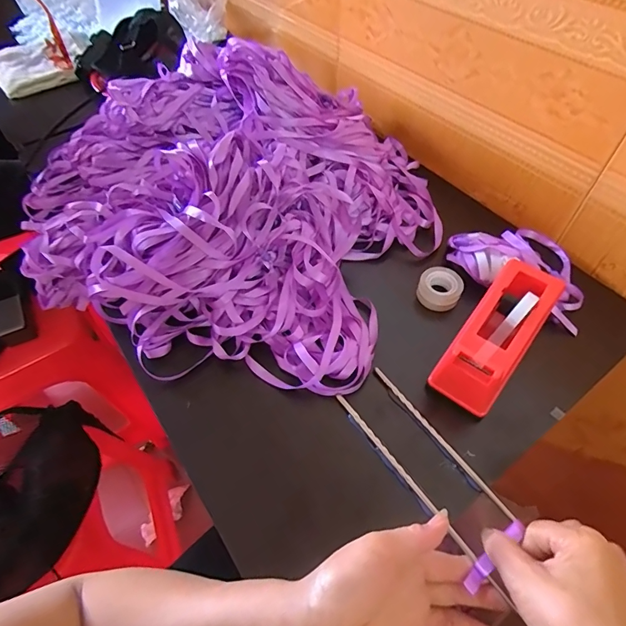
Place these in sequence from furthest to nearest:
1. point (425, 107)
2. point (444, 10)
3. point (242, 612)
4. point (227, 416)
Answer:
point (425, 107) > point (444, 10) > point (227, 416) > point (242, 612)

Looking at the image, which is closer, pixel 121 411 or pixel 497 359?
pixel 497 359

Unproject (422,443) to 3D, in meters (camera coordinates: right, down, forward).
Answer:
(0.101, 0.120, 0.381)

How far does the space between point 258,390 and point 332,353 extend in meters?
0.084

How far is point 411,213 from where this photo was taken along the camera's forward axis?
21.16 inches

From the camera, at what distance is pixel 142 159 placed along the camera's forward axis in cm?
55.4

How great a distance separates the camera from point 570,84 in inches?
17.35

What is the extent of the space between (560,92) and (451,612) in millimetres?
516

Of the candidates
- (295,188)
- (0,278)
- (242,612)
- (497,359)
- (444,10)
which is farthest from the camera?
(0,278)

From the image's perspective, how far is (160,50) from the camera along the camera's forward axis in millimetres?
781

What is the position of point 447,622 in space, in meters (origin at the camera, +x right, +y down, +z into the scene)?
(0.100, 0.231, 0.308)

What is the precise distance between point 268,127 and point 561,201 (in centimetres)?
37.7

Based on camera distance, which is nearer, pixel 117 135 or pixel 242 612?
pixel 242 612

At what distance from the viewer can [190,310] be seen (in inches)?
18.33

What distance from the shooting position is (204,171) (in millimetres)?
448

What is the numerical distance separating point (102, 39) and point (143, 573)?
100.8cm

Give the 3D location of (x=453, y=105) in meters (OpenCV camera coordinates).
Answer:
(0.197, -0.291, 0.578)

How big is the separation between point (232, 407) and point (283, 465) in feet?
0.249

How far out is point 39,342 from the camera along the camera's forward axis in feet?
2.698

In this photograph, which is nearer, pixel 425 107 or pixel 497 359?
pixel 497 359

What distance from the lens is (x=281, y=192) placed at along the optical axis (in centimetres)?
46.7

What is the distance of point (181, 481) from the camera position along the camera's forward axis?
43.63 inches

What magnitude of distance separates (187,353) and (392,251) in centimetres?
28.8
